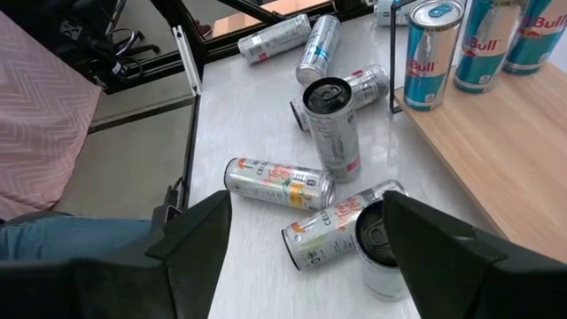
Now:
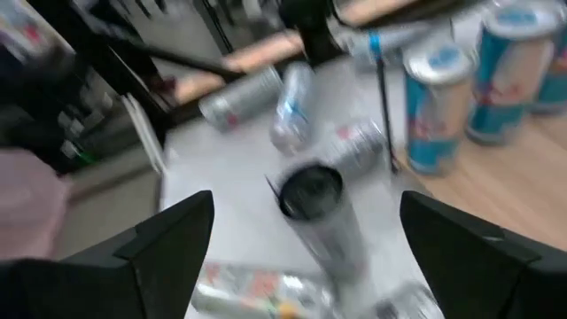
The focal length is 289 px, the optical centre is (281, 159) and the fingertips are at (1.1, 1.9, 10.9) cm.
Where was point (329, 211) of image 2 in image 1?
[338, 109]
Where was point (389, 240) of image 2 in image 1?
[379, 159]
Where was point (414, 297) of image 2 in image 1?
[388, 184]
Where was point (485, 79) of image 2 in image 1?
[471, 34]
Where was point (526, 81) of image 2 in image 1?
[502, 38]
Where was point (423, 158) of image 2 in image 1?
[415, 94]
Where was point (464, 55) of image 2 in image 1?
[456, 9]
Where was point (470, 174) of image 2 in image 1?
[452, 113]
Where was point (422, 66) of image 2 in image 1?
[422, 14]
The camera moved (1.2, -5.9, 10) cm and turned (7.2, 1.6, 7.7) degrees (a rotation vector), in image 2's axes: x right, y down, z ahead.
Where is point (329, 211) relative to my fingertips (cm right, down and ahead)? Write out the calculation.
Same point in image 1: (338, 109)
Lens distortion: small
Without the rotation = (338, 109) rotated by (-7.2, -1.6, -7.7) degrees = (324, 139)
Parallax in y = 139 - 211 = -72 px
Pixels from centre = 139 - 159 = -20 px
Depth = (focal length * move down - pixels from centre * move ahead) / parallax = (289 * (-5.9) - (-20) * 10) / (-72) = (-1705.1 - (-200)) / (-72) = -1505.1 / (-72) = 20.9 cm
Right of the camera = (x - centre x) * depth / focal length = (329 - 281) * 20.9 / 289 = 3.5 cm
Down from the camera = (y - centre y) * depth / focal length = (211 - 159) * 20.9 / 289 = 3.8 cm
Offset = (right, down, depth) - fingertips = (3.5, 3.8, 20.9) - (1.1, 1.9, 10.9) = (2.4, 1.9, 10.0) cm
Between the fingers? no
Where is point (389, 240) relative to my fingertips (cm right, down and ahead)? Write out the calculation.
Same point in image 1: (379, 159)
Lens distortion: small
Without the rotation = (379, 159) rotated by (-7.2, -1.6, -7.7) degrees = (372, 183)
Parallax in y = 183 - 240 = -57 px
Pixels from centre = 183 - 159 = 24 px
Depth = (focal length * move down - pixels from centre * move ahead) / parallax = (289 * (-5.9) - 24 * 10) / (-57) = (-1705.1 - 240) / (-57) = -1945.1 / (-57) = 34.1 cm
Right of the camera = (x - centre x) * depth / focal length = (389 - 281) * 34.1 / 289 = 12.7 cm
Down from the camera = (y - centre y) * depth / focal length = (240 - 159) * 34.1 / 289 = 9.6 cm
Offset = (right, down, depth) - fingertips = (12.7, 9.6, 34.1) - (1.1, 1.9, 10.9) = (11.6, 7.7, 23.2) cm
Between the fingers? no
